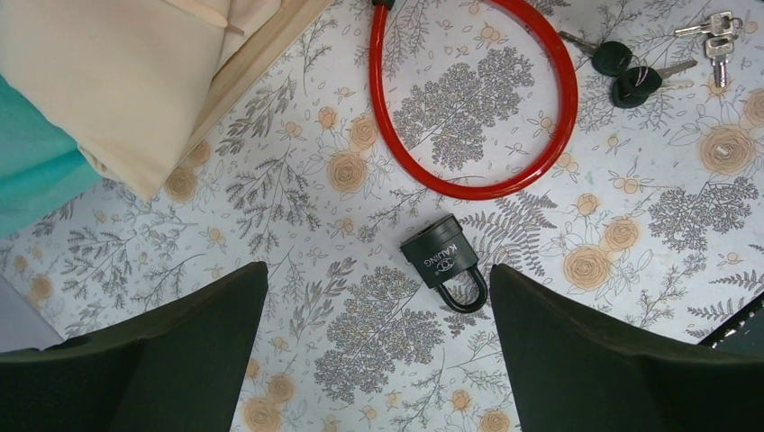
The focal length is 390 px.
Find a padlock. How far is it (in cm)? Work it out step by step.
Location: (439, 252)
Opposite edges: (425, 229), (477, 310)
Size in pixels = sqrt((477 - 425)**2 + (310 - 229)**2) = 96 px
True size ~ 9.1 cm
Distance from the camera = focal length * true size / size in pixels = 390 * 9.1 / 96 = 37.0 cm
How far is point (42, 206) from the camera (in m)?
0.281
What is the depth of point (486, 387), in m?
0.371
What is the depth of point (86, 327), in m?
0.443
